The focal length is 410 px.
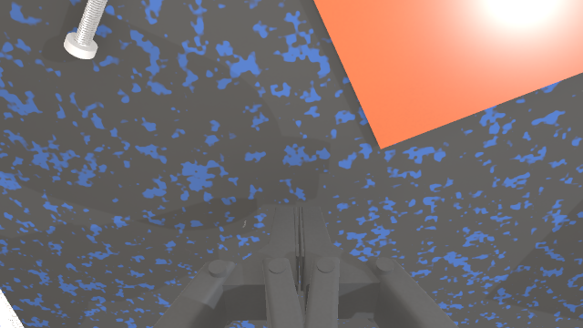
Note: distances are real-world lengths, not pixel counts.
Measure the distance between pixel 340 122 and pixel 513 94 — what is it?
49 millimetres

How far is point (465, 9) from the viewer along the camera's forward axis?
0.334 ft

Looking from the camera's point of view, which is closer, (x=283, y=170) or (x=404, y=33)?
(x=404, y=33)

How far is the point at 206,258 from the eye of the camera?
0.532ft

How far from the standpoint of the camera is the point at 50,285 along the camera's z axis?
174 millimetres

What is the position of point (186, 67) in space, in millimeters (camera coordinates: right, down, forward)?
(-30, -27, 115)

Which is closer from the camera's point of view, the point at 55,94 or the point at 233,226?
the point at 55,94

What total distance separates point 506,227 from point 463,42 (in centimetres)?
7.7

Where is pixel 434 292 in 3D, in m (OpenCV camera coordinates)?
(0.061, 0.055, 0.173)

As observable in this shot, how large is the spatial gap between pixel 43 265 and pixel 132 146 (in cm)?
7.8

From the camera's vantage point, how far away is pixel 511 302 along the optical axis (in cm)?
17.5

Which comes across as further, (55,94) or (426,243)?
(426,243)

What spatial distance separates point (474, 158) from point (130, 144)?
0.362ft

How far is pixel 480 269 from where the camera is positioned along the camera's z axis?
6.42 inches

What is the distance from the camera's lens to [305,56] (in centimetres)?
11.2

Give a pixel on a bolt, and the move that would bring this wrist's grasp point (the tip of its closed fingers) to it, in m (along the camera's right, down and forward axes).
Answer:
(86,32), offset (-0.054, -0.053, -0.026)

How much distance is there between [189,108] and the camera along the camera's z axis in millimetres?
122

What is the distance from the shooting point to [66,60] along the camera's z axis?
114mm
